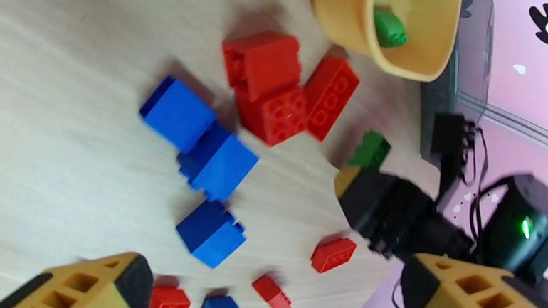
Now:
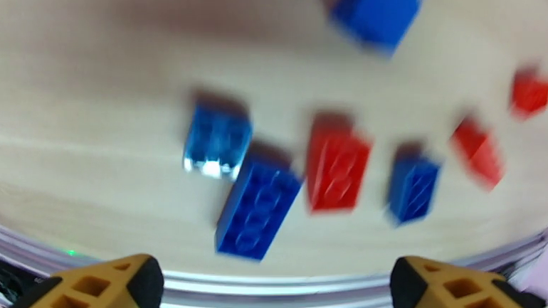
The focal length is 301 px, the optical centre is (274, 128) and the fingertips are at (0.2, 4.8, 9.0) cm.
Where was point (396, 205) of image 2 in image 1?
out of view
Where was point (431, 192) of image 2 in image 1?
out of view
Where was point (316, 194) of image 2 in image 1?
out of view
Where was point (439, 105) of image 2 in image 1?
[245, 270]
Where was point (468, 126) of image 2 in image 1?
[266, 282]
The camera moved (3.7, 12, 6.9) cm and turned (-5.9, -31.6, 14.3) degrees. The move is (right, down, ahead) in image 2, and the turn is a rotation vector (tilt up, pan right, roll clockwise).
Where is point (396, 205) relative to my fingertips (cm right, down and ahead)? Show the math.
Match in image 1: out of view, so can't triangulate
Depth by eye ≈ 19.9 cm
Right of the camera ≈ 8.8 cm
Down from the camera ≈ 5.6 cm
Offset = (right, down, depth) − fingertips = (8.8, 5.6, 19.9) − (0.2, 4.8, 9.0) = (8.6, 0.8, 10.9) cm
Between the fingers? no
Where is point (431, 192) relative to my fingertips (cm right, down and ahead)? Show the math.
Match in image 1: out of view, so can't triangulate
Depth by eye ≈ 19.6 cm
Right of the camera ≈ 11.7 cm
Down from the camera ≈ 4.7 cm
Offset = (right, down, depth) − fingertips = (11.7, 4.7, 19.6) − (0.2, 4.8, 9.0) = (11.5, -0.1, 10.6) cm
Between the fingers? no
